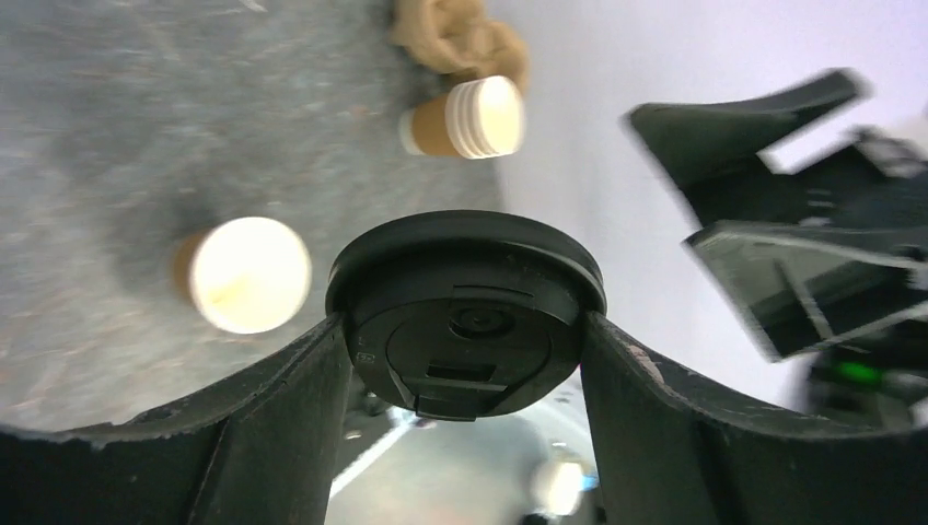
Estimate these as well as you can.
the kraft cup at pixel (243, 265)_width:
0.094 m
